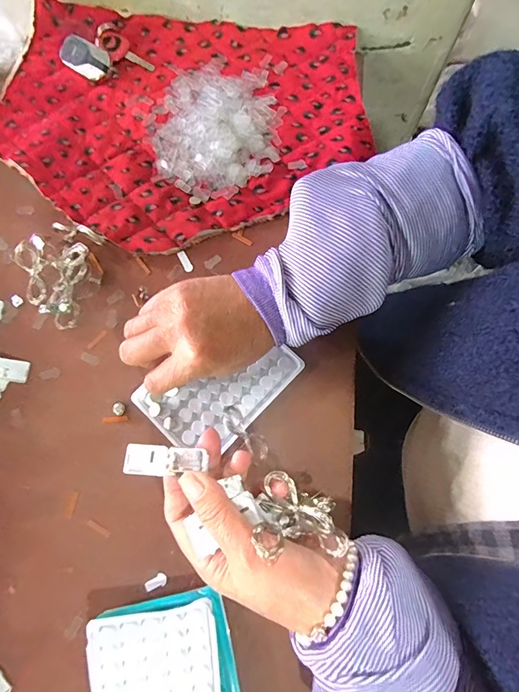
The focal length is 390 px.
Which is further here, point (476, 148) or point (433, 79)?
point (433, 79)

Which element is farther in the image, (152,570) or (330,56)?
(330,56)

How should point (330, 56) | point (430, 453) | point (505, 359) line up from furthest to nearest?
point (330, 56) → point (430, 453) → point (505, 359)

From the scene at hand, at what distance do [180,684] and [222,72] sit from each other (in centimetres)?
57.3

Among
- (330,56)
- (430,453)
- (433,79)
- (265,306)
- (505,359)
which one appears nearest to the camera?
(505,359)

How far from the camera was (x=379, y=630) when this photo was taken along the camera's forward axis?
22.0cm

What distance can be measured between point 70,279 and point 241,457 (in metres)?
0.245

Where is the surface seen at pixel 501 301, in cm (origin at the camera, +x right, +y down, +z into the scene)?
(15.6, -2.9, 24.9)

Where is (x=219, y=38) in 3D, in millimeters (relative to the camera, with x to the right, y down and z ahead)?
(-46, -353, 442)

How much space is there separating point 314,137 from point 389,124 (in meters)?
0.209

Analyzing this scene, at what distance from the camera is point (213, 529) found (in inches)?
9.48

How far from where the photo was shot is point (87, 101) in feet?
1.402

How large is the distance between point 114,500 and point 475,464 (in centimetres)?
29.8

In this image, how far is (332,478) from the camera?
327 millimetres

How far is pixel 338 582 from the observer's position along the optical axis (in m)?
0.239

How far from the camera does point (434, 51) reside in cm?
45.4

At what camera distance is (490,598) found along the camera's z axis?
23.1cm

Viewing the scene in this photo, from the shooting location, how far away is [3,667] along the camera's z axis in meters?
0.301

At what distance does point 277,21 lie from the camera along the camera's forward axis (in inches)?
17.01

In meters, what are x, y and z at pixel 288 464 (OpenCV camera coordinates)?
(0.025, 0.101, 0.331)

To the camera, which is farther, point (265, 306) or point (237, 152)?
point (237, 152)

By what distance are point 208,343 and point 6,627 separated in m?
0.282

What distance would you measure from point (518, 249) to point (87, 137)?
0.425 meters
